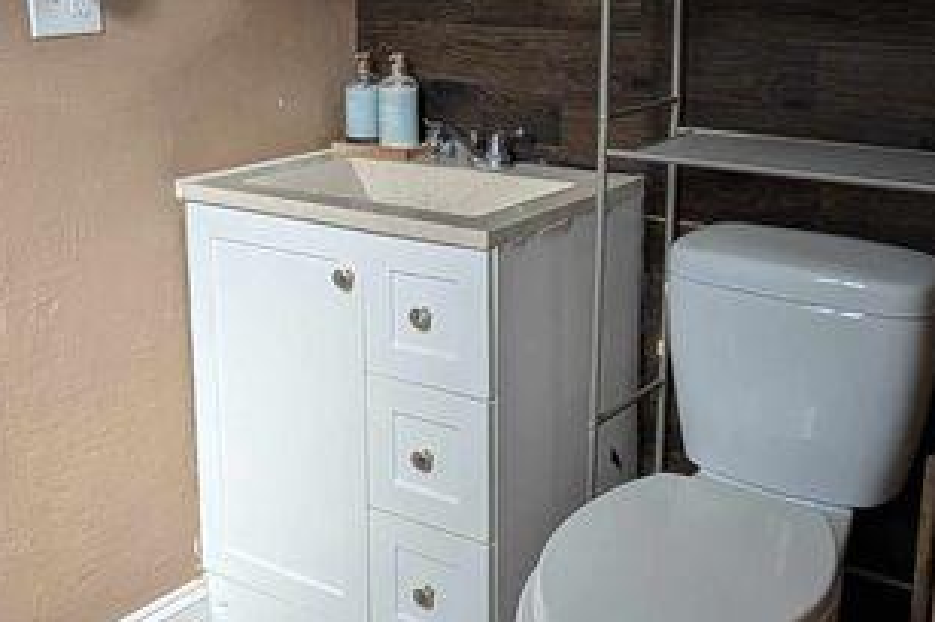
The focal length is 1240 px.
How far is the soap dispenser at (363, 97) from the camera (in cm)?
249.0
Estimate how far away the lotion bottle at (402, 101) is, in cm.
245.5
